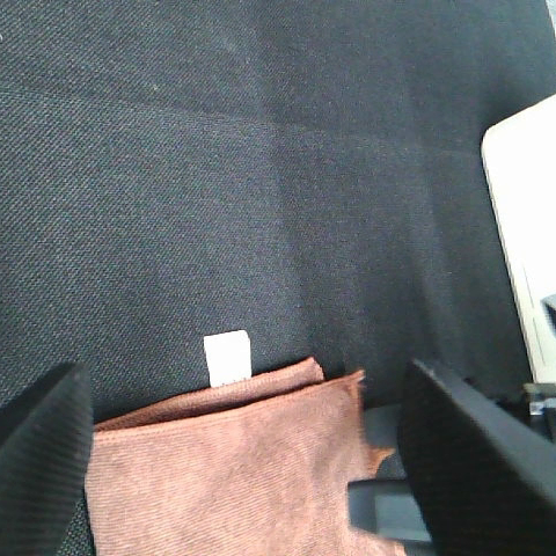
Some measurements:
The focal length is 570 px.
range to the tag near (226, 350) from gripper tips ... 18.8 centimetres
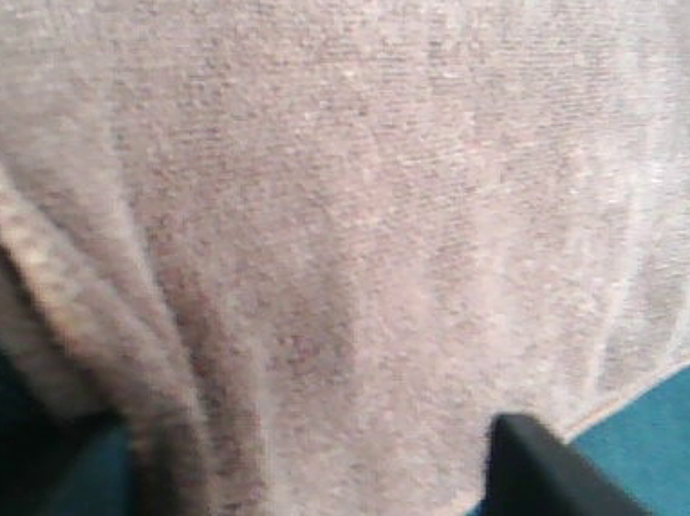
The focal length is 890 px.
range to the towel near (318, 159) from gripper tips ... 5.0 centimetres
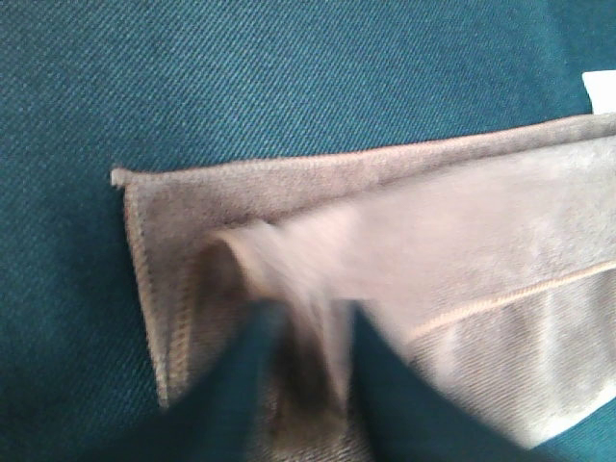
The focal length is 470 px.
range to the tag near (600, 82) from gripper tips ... 24.8 centimetres
